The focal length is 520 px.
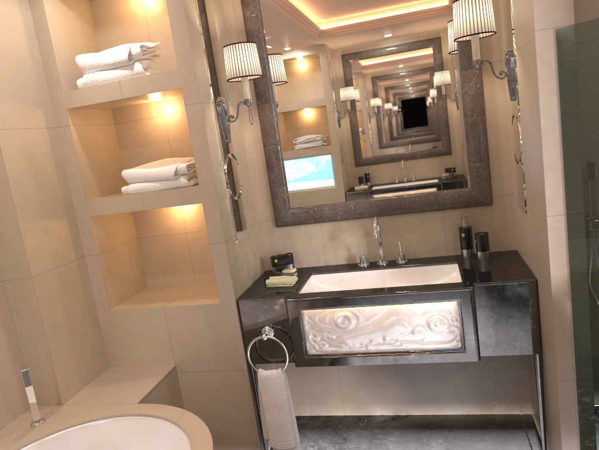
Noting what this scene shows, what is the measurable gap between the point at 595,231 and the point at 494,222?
1745 millimetres

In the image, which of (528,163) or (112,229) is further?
(112,229)

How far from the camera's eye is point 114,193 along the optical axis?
2771 millimetres

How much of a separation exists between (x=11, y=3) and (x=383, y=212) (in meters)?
1.98

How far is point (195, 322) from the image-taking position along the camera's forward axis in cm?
254

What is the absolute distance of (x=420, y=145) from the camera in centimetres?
259

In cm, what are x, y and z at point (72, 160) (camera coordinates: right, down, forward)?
(-110, -31, 251)

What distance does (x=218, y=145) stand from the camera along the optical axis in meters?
2.45

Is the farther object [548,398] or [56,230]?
[56,230]

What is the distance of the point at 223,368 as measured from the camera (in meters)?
2.55

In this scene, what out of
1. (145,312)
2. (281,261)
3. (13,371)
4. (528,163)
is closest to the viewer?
(528,163)

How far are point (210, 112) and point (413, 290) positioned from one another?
1.22 meters

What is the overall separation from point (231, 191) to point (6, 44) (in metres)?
1.16

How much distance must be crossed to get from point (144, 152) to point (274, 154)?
0.72m

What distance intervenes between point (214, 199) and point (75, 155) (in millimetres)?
735

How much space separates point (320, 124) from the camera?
8.81 feet

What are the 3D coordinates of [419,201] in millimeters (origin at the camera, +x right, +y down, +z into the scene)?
(609, -120, 2627)

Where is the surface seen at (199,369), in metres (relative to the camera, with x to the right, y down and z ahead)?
(-0.50, 0.72, 2.59)

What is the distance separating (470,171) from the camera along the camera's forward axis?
2553 mm

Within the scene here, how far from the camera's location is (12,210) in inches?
86.8

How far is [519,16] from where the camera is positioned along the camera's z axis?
1954 millimetres

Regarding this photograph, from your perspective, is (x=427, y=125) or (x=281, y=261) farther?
(x=281, y=261)

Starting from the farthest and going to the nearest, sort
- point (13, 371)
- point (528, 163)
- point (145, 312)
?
point (145, 312) → point (13, 371) → point (528, 163)
